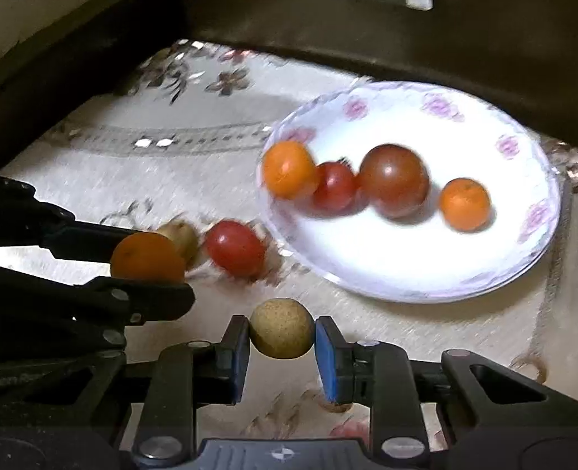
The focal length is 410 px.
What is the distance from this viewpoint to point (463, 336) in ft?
0.62

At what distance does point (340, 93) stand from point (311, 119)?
0.03 metres

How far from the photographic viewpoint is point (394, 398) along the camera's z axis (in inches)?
2.83

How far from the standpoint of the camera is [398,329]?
19.9 centimetres

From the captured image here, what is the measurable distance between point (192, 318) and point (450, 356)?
6.21 inches

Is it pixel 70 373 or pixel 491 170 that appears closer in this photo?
pixel 70 373

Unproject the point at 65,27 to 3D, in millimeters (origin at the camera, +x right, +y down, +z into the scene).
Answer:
(-227, -210, 336)

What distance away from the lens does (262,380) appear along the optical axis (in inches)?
7.49

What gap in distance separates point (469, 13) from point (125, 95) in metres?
0.32

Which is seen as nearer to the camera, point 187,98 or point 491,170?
point 491,170

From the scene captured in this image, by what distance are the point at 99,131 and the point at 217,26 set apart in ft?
0.53

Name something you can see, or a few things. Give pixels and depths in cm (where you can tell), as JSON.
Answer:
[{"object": "red tomato", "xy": [336, 188], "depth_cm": 22.8}, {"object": "cloth", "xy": [222, 307]}, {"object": "small tan fruit", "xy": [181, 238]}]

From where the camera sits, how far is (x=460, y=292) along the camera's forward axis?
0.17 m

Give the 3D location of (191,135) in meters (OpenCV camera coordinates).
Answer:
(-0.078, -0.079, 0.316)

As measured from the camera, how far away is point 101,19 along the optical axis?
36.7 centimetres

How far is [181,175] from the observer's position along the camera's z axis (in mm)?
288

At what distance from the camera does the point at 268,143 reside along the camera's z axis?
0.822 ft

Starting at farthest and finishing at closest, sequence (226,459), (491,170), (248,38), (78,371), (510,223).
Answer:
1. (248,38)
2. (491,170)
3. (510,223)
4. (78,371)
5. (226,459)
